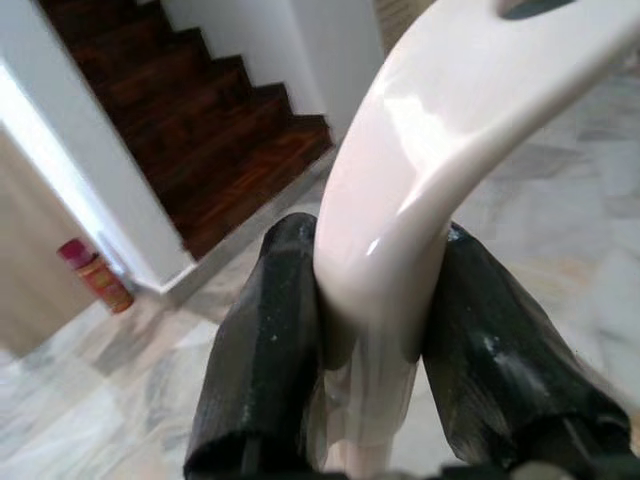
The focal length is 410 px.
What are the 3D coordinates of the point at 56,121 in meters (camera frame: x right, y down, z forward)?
(-0.657, -0.281, 0.995)

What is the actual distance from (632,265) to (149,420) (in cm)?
123.1

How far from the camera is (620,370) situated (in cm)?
79.2

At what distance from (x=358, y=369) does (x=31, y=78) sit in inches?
46.36

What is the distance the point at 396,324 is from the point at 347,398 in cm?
2.6

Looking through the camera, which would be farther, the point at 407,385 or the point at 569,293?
the point at 569,293

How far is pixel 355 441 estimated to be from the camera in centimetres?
9.6

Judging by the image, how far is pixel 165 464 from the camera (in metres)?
0.917

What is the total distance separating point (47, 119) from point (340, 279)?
1.176 metres

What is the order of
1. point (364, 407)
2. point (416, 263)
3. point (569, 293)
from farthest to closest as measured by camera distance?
point (569, 293)
point (364, 407)
point (416, 263)

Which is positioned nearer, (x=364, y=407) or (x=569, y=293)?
(x=364, y=407)

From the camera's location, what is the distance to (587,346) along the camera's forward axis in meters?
0.835

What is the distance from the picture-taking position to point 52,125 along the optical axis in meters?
0.992

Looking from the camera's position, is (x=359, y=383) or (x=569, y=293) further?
(x=569, y=293)

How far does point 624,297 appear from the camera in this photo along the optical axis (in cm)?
88.0

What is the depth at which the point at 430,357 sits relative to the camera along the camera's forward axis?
73mm

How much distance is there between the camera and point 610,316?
2.826 feet

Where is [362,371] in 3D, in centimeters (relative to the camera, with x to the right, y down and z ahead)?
(0.8, 2.5, 7.3)

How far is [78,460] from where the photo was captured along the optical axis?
99.1 cm

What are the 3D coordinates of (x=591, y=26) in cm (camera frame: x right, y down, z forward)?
(4.2, -3.2, 6.2)

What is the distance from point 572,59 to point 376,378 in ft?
0.207

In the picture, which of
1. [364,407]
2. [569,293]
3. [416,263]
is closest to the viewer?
[416,263]

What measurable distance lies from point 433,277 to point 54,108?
3.891ft
